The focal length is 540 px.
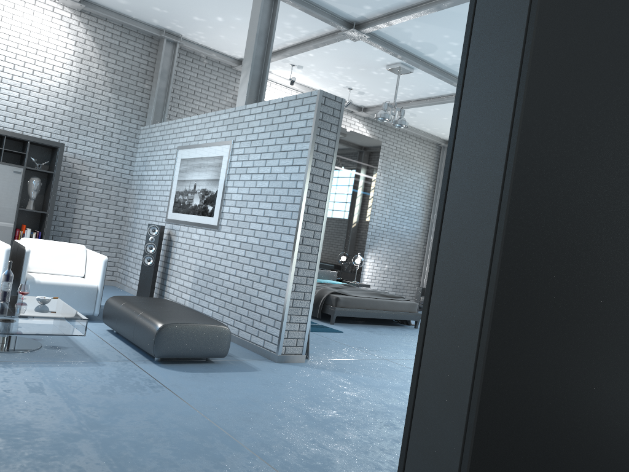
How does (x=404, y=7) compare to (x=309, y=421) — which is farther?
(x=404, y=7)

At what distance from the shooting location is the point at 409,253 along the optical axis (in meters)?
12.5

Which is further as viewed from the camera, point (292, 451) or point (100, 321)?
point (100, 321)

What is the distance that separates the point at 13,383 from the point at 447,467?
3431 mm

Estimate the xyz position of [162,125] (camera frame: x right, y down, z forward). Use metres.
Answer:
(-2.18, -1.58, 7.80)

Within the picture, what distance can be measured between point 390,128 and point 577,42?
11.6 metres

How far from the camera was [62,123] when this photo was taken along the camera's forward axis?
779 cm

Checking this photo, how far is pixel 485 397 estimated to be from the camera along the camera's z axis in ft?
1.48

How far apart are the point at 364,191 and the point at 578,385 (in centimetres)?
1081

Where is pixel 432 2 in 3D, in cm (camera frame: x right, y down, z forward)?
(131, -259, 605)

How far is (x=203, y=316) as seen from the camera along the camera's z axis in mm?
4682

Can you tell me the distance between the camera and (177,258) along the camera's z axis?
680 cm

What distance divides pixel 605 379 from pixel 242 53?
8.95 m

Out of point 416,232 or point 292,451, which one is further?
point 416,232

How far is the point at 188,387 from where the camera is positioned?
3719 millimetres

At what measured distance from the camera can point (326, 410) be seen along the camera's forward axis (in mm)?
3700

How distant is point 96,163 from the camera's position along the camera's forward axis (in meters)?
8.12

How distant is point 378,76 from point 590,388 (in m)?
8.84

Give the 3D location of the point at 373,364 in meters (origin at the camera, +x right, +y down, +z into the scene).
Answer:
(0.59, 1.30, 5.50)

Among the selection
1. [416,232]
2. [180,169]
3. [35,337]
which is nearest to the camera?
[35,337]

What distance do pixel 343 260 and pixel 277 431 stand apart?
26.3 feet

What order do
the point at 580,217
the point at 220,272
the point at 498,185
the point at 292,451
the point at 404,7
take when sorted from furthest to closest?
1. the point at 404,7
2. the point at 220,272
3. the point at 292,451
4. the point at 580,217
5. the point at 498,185

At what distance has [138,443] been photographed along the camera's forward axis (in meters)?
2.66
